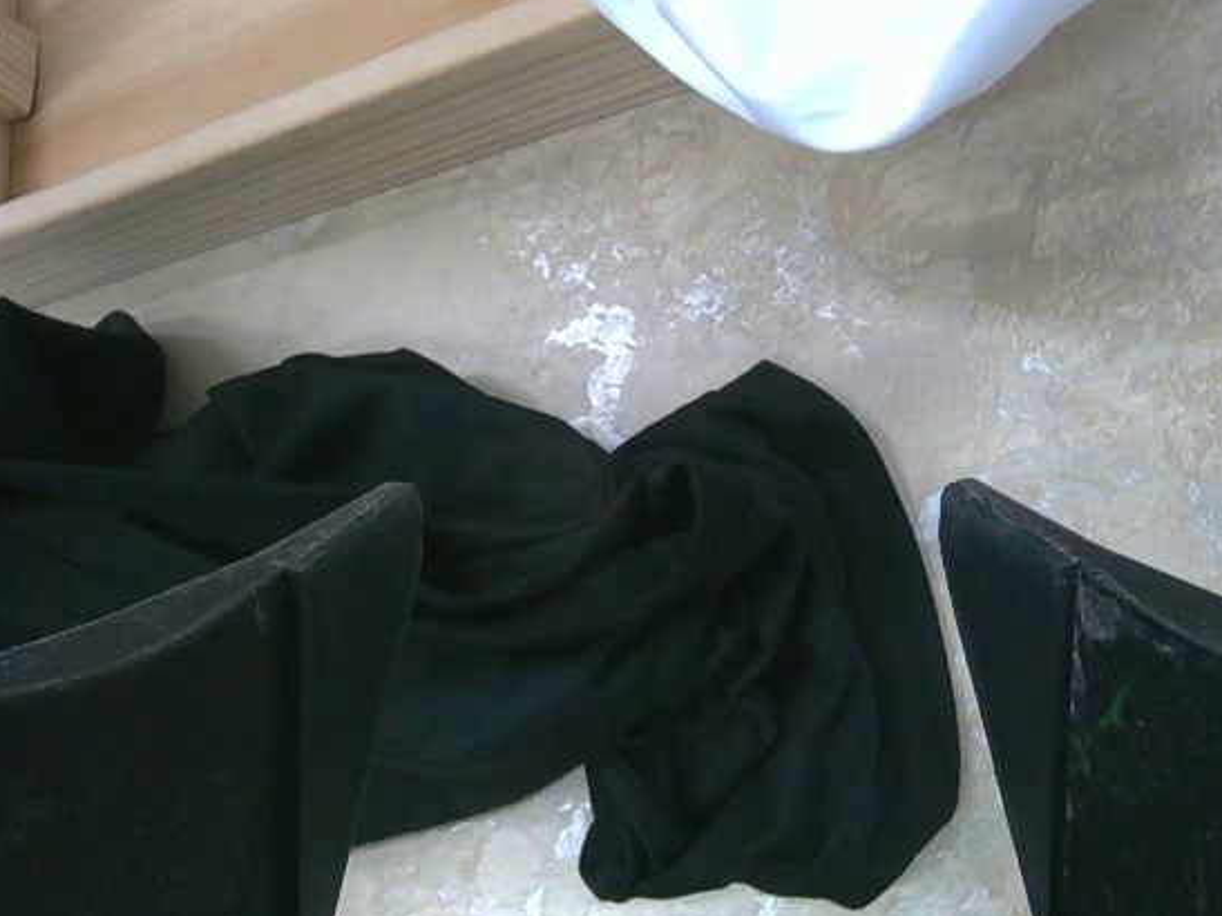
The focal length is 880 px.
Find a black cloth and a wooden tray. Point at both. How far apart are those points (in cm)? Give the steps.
Black cloth: at (686, 611), depth ≈ 24.2 cm
Wooden tray: at (284, 36), depth ≈ 37.1 cm
Difference across the image ≈ 27.4 cm
Depth difference = 37.1 - 24.2 = 12.9 cm
Distance = √(difference across the image² + depth difference²) = √(27.4² + 12.9²) = 30.3 cm
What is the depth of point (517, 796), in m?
0.270
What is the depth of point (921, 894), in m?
0.237
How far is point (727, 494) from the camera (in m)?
0.230
